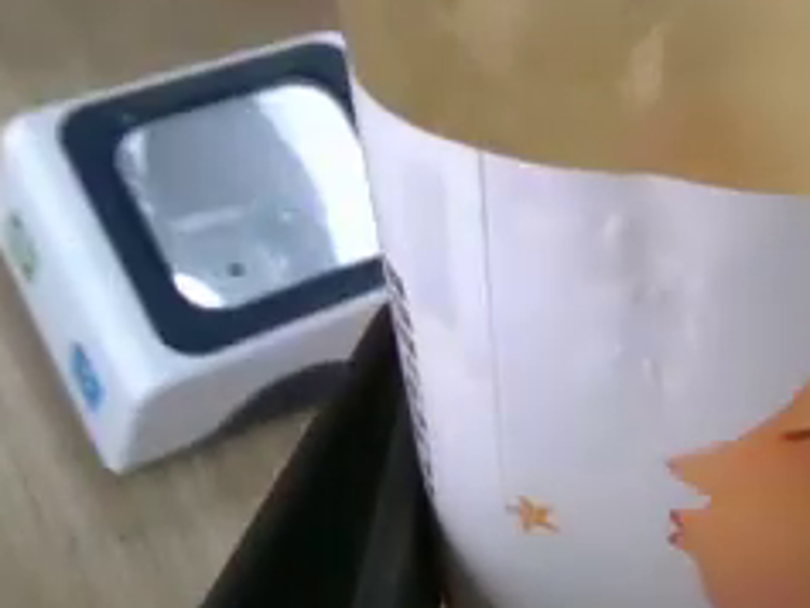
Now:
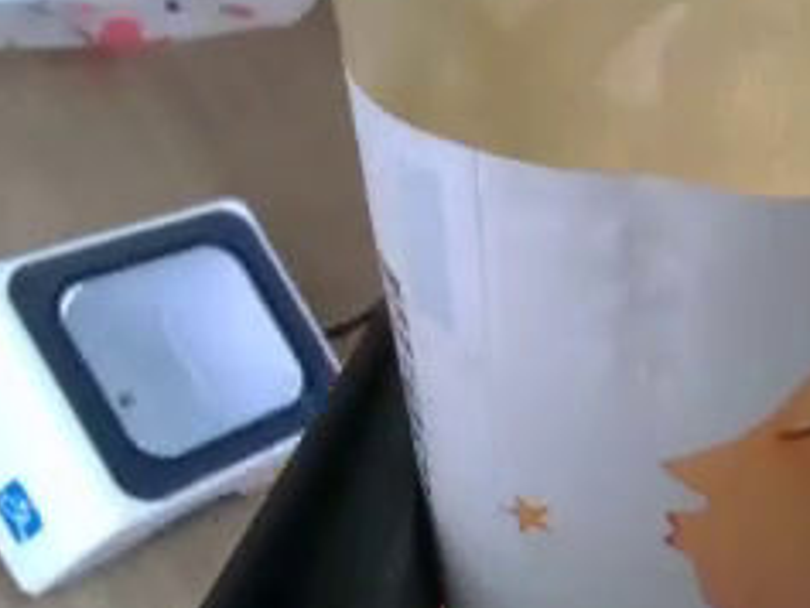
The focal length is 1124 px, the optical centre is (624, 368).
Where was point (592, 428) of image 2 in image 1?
moved
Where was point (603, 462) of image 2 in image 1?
moved
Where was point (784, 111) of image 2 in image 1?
moved
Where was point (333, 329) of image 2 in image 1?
hidden
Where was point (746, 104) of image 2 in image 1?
moved
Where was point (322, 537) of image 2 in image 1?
on the gripper
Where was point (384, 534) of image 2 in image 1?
on the gripper
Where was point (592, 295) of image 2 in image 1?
moved
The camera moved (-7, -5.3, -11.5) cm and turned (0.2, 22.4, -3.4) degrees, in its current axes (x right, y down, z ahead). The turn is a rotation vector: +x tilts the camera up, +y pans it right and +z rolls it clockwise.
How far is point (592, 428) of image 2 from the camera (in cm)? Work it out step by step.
Same point in image 1: it moved, so can't triangulate
Depth ~ 7.6 cm
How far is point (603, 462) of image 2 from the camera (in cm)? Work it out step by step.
Same point in image 1: it moved, so can't triangulate
Depth ~ 7.8 cm
